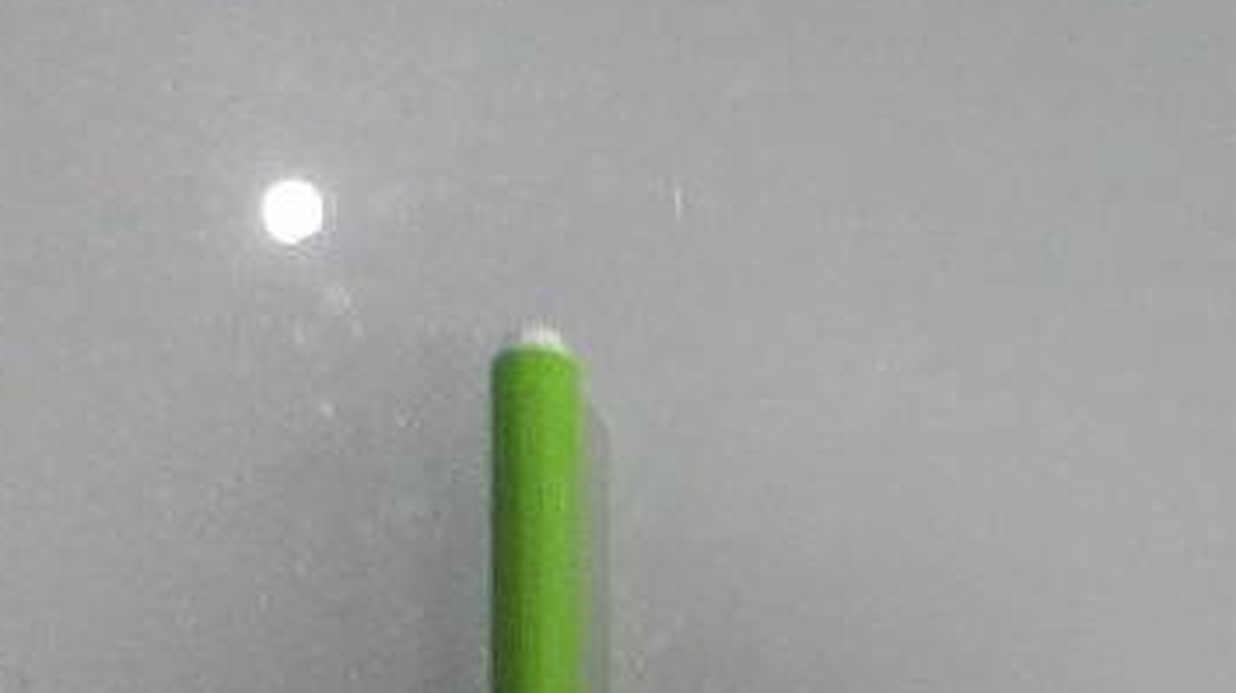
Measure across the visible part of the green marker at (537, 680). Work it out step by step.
Actual size ≈ 1.5 cm
Opposite edges: (491, 680), (582, 680)
Size in pixels = 582 - 491 = 91 px
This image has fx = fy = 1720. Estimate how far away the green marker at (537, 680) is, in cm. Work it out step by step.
Distance from the camera = focal length × actual size / size in pixels = 1720 × 1.5 / 91 = 28.4 cm
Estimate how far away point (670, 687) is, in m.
0.305
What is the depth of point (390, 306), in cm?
32.7
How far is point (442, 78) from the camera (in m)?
0.341
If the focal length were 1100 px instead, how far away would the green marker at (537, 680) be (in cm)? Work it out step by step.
Distance from the camera = focal length × actual size / size in pixels = 1100 × 1.5 / 91 = 18.1 cm
